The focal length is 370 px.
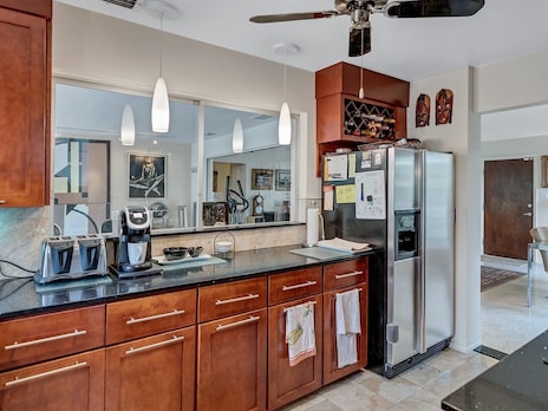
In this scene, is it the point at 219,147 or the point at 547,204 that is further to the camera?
the point at 547,204

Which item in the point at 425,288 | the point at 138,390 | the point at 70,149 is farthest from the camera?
the point at 425,288

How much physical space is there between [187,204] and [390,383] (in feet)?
6.36

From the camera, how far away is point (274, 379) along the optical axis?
2.23 m

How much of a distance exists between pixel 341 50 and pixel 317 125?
0.71 metres

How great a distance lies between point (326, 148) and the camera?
3.27m

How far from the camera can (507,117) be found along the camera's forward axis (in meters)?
4.71

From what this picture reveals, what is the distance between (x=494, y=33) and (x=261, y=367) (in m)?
2.61

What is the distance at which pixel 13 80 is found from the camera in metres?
1.78

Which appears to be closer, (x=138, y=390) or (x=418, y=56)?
(x=138, y=390)

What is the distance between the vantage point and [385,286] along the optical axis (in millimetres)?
2667

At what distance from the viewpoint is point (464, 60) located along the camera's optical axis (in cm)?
284

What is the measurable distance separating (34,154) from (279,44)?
5.48 ft

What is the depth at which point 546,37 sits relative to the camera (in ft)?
7.83

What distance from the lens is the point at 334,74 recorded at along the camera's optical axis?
3022mm

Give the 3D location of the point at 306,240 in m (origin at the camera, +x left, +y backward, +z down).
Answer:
(-0.29, -3.19, 0.30)

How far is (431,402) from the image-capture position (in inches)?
93.4

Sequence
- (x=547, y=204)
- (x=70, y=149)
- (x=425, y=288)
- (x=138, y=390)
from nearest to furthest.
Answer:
(x=138, y=390) < (x=70, y=149) < (x=425, y=288) < (x=547, y=204)

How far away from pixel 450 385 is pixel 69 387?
2344 millimetres

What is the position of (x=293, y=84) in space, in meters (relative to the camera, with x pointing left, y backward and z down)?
(-0.17, -3.12, -1.03)

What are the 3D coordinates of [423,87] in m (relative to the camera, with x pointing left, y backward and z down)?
(-1.39, -3.32, -1.09)

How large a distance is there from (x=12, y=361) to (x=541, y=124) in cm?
641

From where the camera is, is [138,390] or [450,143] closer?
[138,390]
